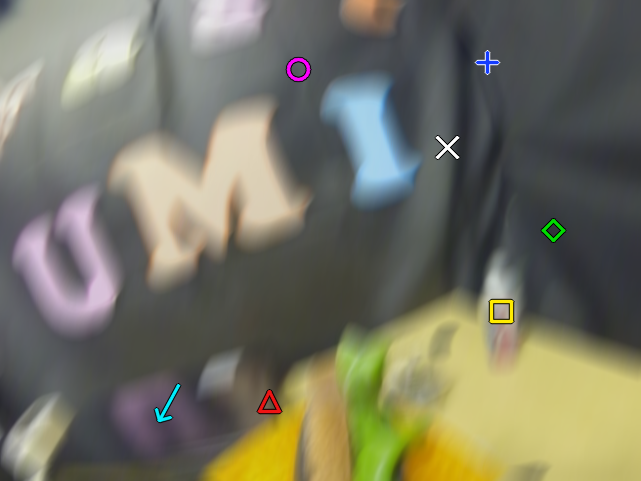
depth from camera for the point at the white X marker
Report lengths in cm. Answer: 75.9cm
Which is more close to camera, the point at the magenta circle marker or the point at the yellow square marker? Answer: the point at the yellow square marker
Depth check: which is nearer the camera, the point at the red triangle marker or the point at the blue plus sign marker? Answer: the point at the red triangle marker
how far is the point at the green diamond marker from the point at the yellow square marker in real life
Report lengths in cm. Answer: 53.9cm
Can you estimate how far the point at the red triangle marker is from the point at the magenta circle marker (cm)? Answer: 77.3cm
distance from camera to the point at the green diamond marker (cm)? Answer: 75.9cm
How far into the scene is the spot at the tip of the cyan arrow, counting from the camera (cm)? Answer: 26.6cm
